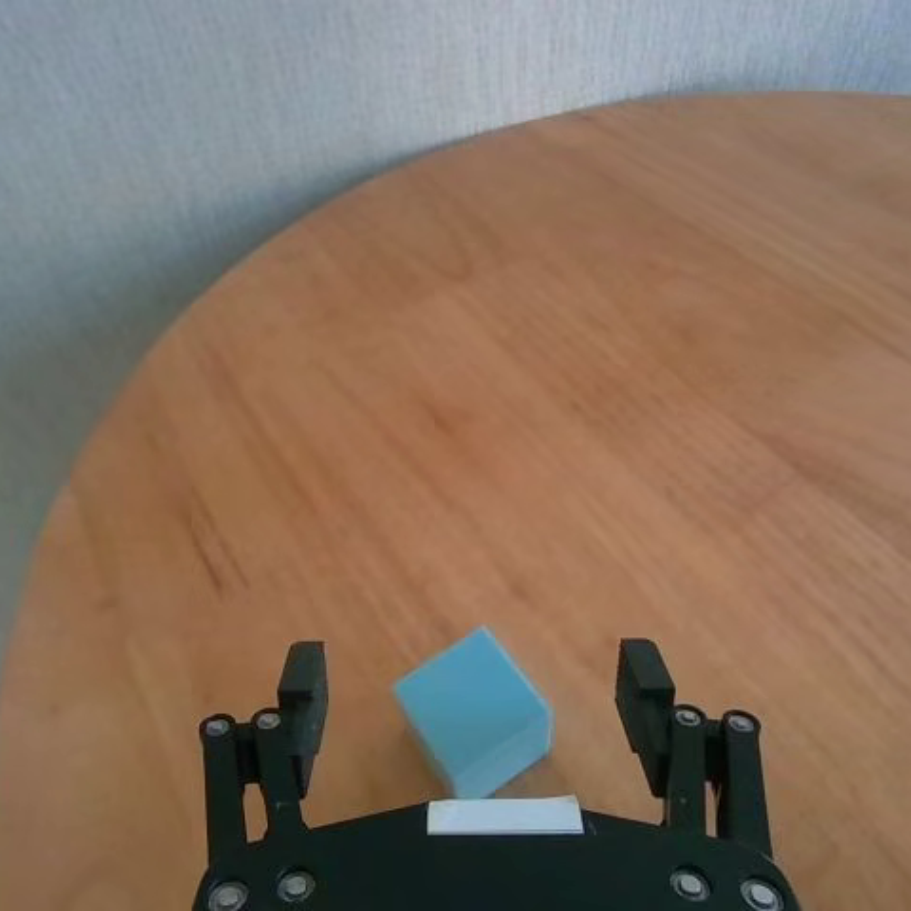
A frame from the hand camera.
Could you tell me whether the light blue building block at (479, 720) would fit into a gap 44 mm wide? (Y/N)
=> Y.
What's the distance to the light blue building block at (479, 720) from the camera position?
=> The light blue building block at (479, 720) is at a depth of 18.7 cm.
